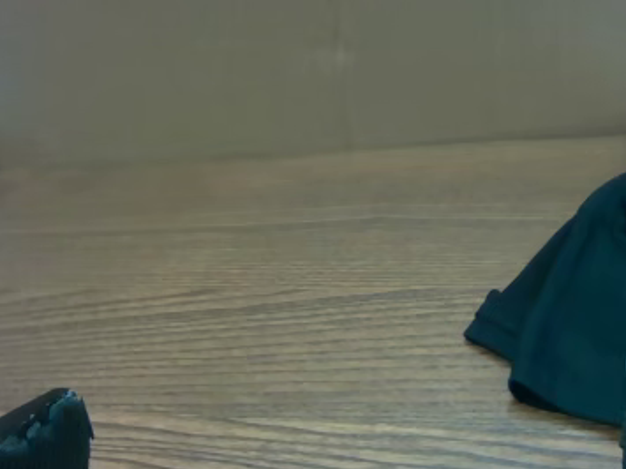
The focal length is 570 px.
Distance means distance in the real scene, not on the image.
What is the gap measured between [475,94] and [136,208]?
366 mm

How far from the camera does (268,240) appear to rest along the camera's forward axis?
0.501m

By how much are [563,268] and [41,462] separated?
34.1cm

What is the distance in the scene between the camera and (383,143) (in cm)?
62.6

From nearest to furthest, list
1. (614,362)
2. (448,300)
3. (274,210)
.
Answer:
(614,362)
(448,300)
(274,210)

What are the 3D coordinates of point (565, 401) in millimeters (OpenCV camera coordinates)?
(130, 86, 288)

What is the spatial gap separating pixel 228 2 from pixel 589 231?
0.405 meters

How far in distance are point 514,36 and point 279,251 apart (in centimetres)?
30.6

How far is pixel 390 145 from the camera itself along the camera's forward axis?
62.6cm

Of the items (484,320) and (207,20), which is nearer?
(484,320)

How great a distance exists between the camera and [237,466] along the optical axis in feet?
1.012

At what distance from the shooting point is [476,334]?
35.4 centimetres

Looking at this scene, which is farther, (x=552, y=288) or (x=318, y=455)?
(x=552, y=288)

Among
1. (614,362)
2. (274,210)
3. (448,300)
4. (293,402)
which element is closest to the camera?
(614,362)

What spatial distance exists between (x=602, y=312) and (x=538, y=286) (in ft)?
0.153

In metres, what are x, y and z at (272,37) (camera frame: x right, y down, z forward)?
(-0.040, -0.201, 0.582)

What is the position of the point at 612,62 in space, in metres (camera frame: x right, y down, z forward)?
(0.292, -0.167, 0.528)

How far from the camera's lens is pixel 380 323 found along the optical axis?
0.384 metres

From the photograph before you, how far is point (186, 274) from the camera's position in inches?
18.72

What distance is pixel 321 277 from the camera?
17.36 inches

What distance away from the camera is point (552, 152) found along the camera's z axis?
556 mm

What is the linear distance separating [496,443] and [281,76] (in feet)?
1.431

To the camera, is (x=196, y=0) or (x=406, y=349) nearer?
(x=406, y=349)
